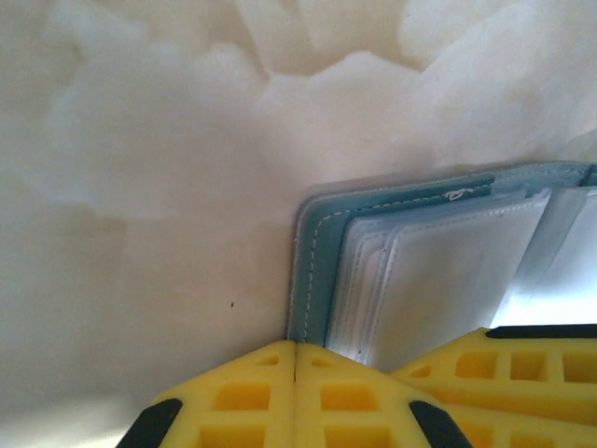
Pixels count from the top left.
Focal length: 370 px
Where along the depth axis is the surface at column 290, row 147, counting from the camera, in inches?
Along the camera's viewing axis, the surface at column 290, row 147 is 2.7 in out.
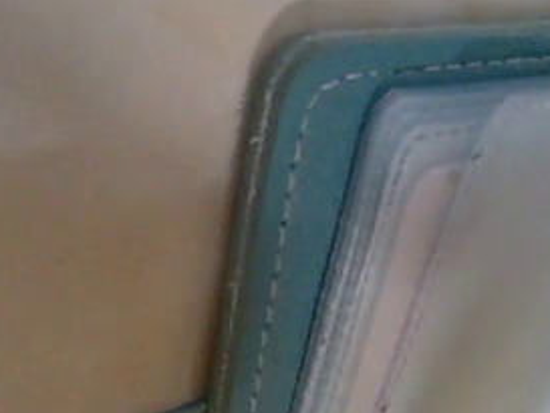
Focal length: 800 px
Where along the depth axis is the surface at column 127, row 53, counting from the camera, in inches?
Along the camera's viewing axis, the surface at column 127, row 53 is 2.4 in out.
